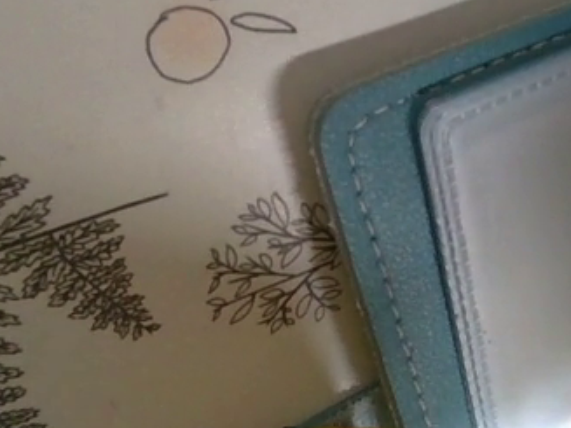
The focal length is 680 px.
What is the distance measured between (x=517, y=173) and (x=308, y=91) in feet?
0.089

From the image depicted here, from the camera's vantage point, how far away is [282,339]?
0.282 feet

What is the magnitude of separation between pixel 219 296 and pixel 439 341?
28 mm

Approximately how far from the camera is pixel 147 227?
0.076 metres

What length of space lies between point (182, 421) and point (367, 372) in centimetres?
2.5

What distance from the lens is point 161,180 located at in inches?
2.93

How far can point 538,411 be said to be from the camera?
95 mm

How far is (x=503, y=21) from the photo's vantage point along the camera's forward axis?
8.2 cm

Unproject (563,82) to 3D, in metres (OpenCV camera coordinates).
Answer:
(0.033, -0.016, 0.079)

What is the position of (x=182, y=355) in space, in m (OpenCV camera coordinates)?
(-0.012, 0.017, 0.082)

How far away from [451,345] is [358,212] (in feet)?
0.075

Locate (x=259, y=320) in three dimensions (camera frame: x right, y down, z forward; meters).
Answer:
(-0.003, 0.013, 0.084)

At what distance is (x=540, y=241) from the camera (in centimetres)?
8.5

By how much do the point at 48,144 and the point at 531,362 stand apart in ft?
0.220

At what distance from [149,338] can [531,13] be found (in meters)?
0.061

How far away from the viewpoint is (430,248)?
80mm

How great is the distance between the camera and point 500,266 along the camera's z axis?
0.275 ft

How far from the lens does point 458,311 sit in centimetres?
8.3
